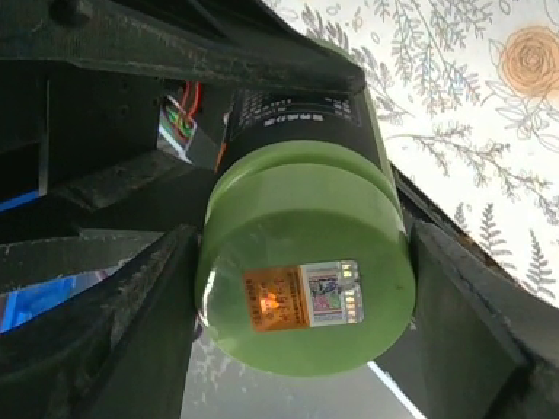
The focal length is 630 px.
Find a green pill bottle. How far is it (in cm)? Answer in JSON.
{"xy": [304, 275], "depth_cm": 13.2}
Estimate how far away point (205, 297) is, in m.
0.134
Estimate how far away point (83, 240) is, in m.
0.187
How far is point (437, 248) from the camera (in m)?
0.125
